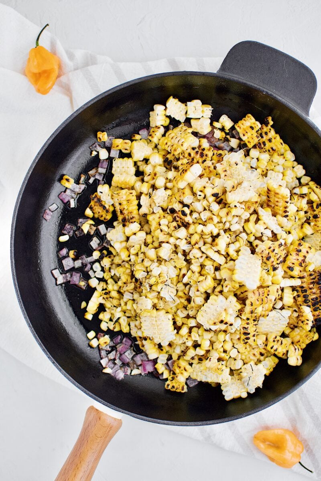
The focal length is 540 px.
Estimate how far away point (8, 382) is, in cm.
52.9
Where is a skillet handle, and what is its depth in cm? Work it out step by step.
Position in the image: (272, 73)
Opposite edges: (228, 52), (314, 93)
Span in pixels = sqrt((314 - 228)^2 + (93 - 52)^2) = 95 px
Real span ≈ 7.9 cm
Distance from the camera = focal length * real span / span in pixels = 540 * 7.9 / 95 = 44.9 cm
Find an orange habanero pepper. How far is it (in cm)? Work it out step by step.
Position in the image: (41, 67)
Opposite edges: (40, 30), (43, 94)
Span in pixels = sqrt((43 - 40)^2 + (94 - 30)^2) = 64 px
Real span ≈ 5.9 cm
Distance from the camera = focal length * real span / span in pixels = 540 * 5.9 / 64 = 49.8 cm
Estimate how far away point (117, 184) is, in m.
0.459
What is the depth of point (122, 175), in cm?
45.5
